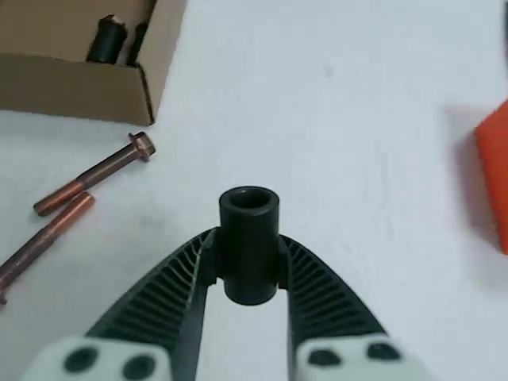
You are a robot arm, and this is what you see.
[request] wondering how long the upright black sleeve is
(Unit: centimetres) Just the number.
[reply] 4.4
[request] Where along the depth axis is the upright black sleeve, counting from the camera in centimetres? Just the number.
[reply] 11.6
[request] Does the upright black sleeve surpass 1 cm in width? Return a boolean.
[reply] true
